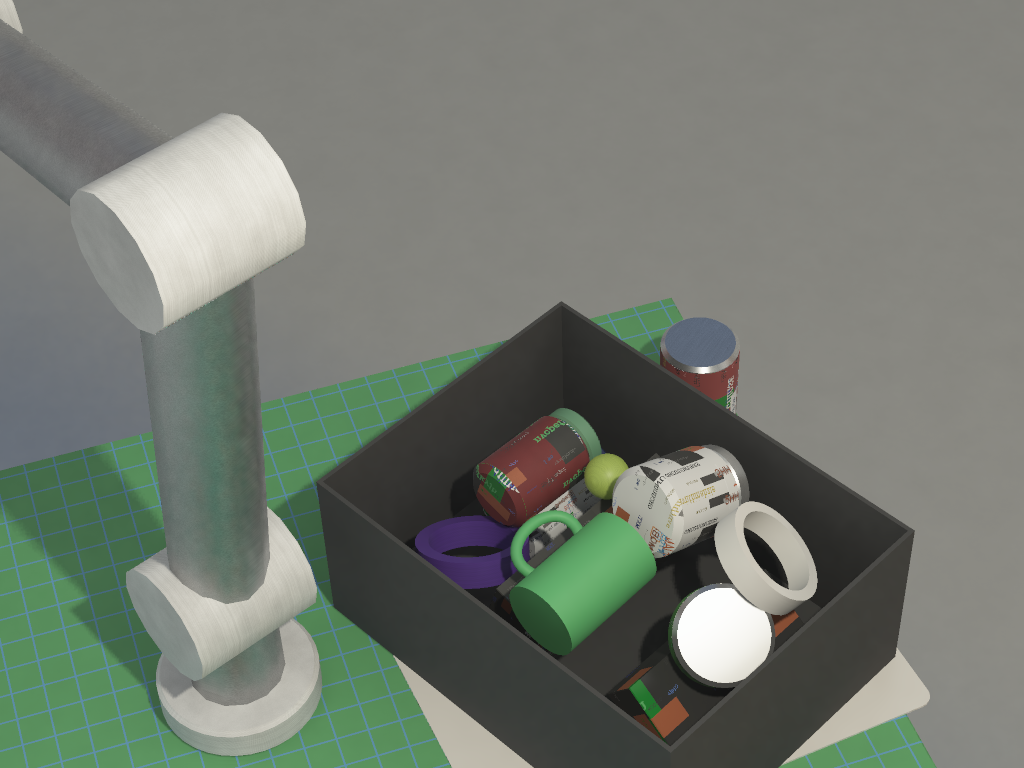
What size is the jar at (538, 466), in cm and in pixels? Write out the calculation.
True span ≈ 11.9 cm
Opposite edges: (483, 507), (591, 427)
Apparent span = √((591 - 483)² + (507 - 427)²) = 134 px
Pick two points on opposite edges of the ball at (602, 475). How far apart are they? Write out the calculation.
True span ≈ 3.8 cm
Opposite edges: (592, 493), (614, 455)
Apparent span = √((614 - 592)² + (493 - 455)²) = 44 px
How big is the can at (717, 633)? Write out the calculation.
True span ≈ 8.1 cm
Opposite edges: (683, 599), (753, 670)
Apparent span = √((753 - 683)² + (670 - 599)²) = 100 px
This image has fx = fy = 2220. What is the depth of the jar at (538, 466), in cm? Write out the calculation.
Depth = focal length × true span / apparent span = 2220 × 11.9 / 134 = 197.1 cm
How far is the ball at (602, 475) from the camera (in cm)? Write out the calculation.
Depth = focal length × true span / apparent span = 2220 × 3.8 / 44 = 191.7 cm
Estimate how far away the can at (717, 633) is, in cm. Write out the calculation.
Depth = focal length × true span / apparent span = 2220 × 8.1 / 100 = 179.8 cm
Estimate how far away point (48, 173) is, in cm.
157.8
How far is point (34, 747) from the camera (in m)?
1.901
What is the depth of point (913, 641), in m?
2.911
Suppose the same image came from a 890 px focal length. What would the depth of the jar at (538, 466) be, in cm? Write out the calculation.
Depth = focal length × true span / apparent span = 890 × 11.9 / 134 = 79.0 cm
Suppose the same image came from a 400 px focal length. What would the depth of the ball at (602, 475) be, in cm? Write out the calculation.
Depth = focal length × true span / apparent span = 400 × 3.8 / 44 = 34.5 cm
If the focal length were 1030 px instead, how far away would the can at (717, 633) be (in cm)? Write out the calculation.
Depth = focal length × true span / apparent span = 1030 × 8.1 / 100 = 83.4 cm
